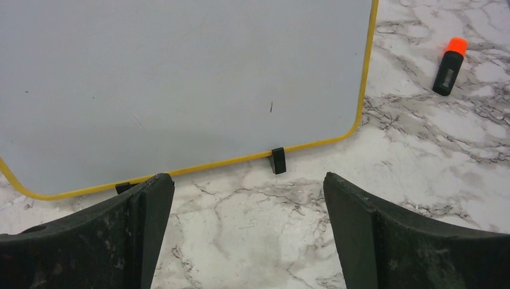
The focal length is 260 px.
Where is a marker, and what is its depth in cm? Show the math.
Position in the image: (454, 55)
Opposite edges: (441, 63), (459, 69)
Apparent size = sqrt((459 - 441)^2 + (69 - 63)^2) = 19 px
True size: about 2.6 cm
Depth = focal length * true size / apparent size = 260 * 2.6 / 19 = 35.6 cm
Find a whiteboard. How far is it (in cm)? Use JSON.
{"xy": [154, 87], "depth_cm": 22.1}
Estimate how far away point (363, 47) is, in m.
0.251
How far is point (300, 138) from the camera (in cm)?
28.8
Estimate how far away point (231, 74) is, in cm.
23.2
